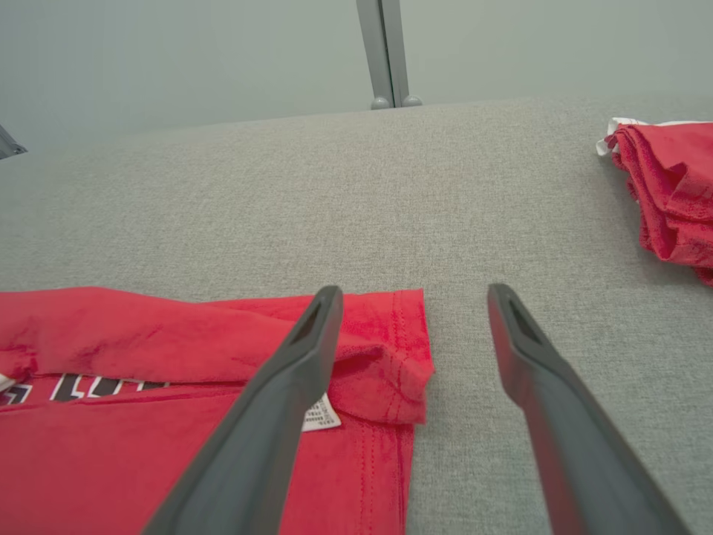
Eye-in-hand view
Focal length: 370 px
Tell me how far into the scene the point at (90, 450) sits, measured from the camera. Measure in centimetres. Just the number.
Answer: 20.6
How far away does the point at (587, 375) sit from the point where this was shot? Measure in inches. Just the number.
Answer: 6.8
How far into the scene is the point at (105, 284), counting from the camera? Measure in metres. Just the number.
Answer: 0.292
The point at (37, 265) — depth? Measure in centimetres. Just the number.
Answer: 33.0
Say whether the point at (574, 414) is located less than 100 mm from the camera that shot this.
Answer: Yes.
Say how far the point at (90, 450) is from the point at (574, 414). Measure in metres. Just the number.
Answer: 0.240
